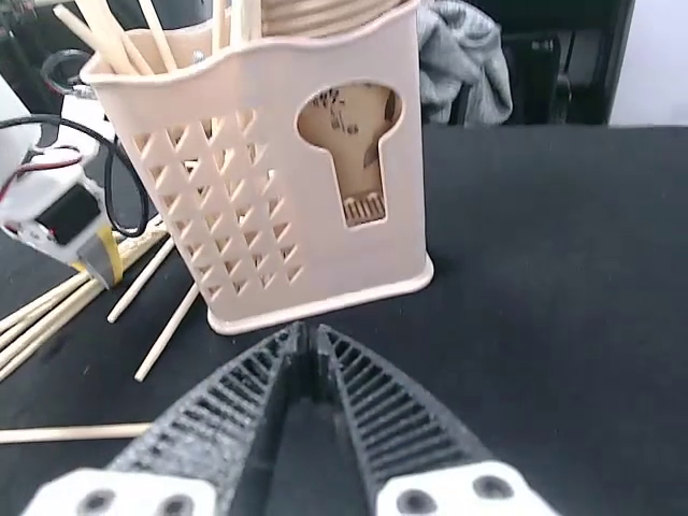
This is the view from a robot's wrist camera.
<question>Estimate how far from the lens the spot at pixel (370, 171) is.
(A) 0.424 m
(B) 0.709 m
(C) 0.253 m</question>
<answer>(C)</answer>
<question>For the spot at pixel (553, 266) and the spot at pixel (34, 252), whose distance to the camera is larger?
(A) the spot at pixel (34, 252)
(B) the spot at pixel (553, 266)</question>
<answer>(A)</answer>
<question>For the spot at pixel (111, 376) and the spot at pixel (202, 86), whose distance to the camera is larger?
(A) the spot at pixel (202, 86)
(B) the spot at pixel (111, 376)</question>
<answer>(B)</answer>
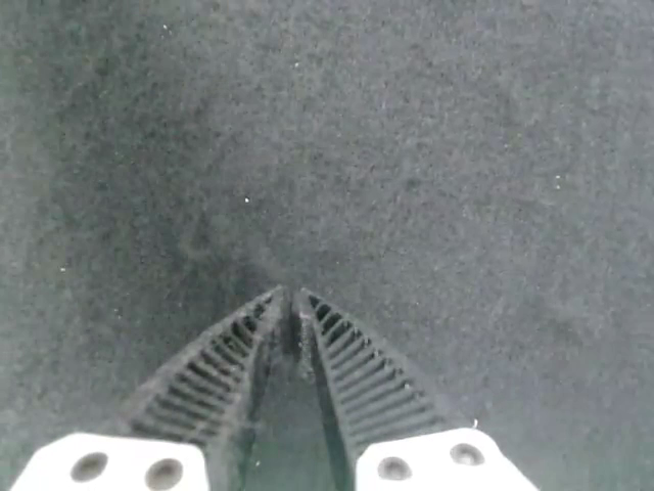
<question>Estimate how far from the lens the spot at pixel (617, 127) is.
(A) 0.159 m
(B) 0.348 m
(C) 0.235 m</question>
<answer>(A)</answer>
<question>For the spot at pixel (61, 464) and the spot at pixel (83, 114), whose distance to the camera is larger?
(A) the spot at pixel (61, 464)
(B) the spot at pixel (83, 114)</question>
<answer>(B)</answer>
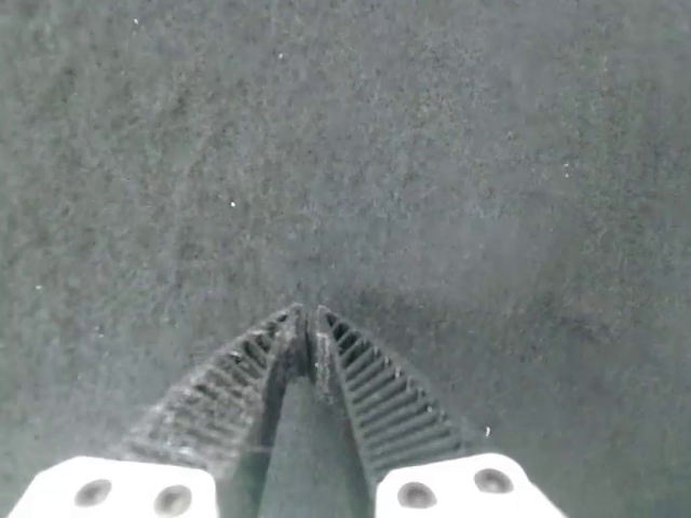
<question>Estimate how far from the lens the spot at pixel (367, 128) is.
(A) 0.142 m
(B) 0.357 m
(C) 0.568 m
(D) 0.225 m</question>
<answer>(A)</answer>
